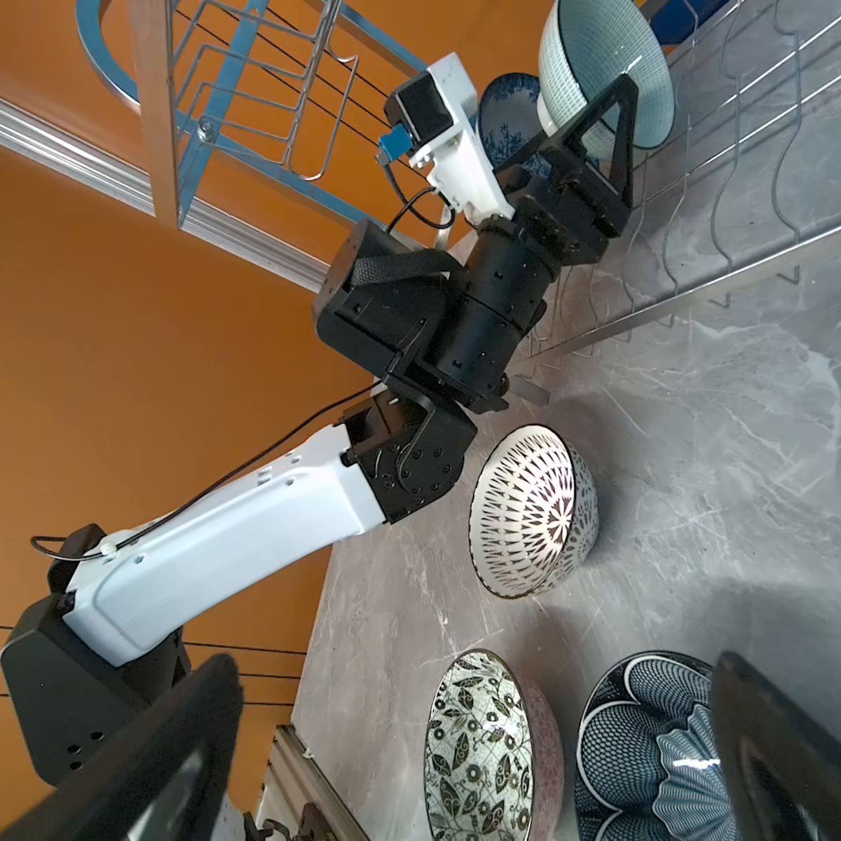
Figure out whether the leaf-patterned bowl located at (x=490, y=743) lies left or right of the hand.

right

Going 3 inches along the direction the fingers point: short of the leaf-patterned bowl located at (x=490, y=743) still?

yes

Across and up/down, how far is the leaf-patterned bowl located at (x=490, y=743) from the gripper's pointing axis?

right: 0.4 inches, down: 10.6 inches

